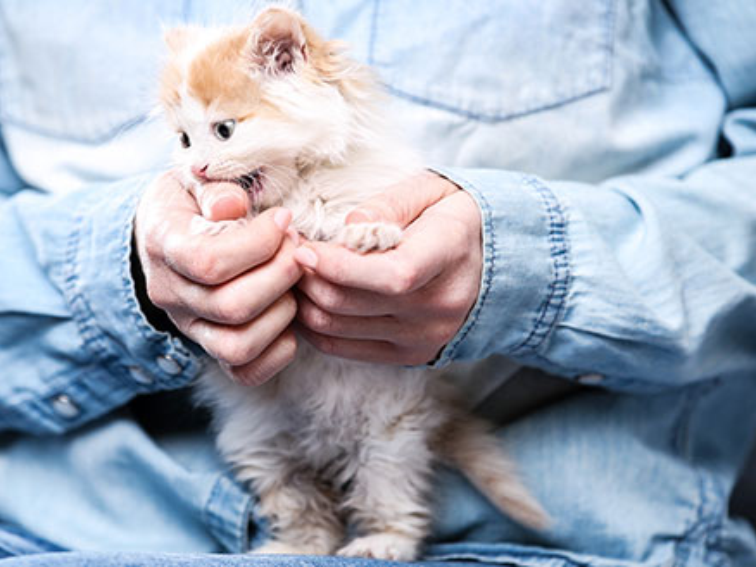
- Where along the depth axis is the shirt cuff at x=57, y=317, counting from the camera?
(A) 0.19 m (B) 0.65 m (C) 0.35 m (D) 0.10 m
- B
